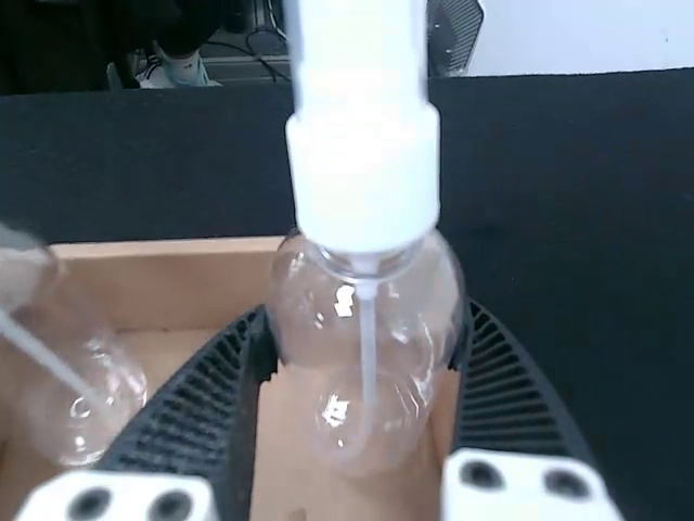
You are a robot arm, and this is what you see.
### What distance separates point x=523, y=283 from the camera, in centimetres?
Approximately 22.4 centimeters.

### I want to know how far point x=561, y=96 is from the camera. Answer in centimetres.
Approximately 29.2 centimeters.

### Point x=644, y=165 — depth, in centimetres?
Approximately 26.2 centimeters.

